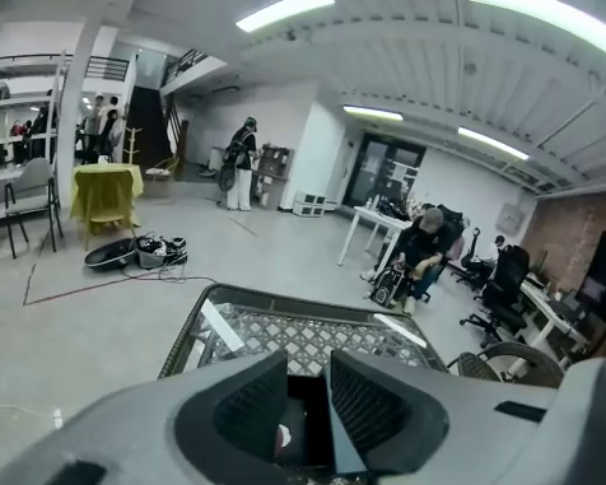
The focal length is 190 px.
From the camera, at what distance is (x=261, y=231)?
9.066 ft

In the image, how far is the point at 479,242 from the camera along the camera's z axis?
3.648 metres

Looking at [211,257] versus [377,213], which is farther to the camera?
[377,213]

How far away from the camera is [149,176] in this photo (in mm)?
2575

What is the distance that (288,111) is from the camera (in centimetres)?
368.9

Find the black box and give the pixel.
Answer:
(304,429)

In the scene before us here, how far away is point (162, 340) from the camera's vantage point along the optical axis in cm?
83.8

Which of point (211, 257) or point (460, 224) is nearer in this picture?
point (211, 257)

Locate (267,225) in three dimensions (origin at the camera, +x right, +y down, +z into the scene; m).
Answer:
(-0.557, -0.267, 3.036)

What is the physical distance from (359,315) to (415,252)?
5.714 feet

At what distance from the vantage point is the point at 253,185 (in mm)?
4192

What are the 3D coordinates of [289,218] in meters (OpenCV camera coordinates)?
(-0.269, -0.489, 3.850)

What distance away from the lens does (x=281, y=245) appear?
250.3 centimetres

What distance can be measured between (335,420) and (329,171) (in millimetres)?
5112

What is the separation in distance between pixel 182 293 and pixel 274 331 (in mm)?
1150

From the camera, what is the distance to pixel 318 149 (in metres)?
4.142

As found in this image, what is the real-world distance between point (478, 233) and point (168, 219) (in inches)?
216.79

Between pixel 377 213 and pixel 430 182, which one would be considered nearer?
pixel 377 213
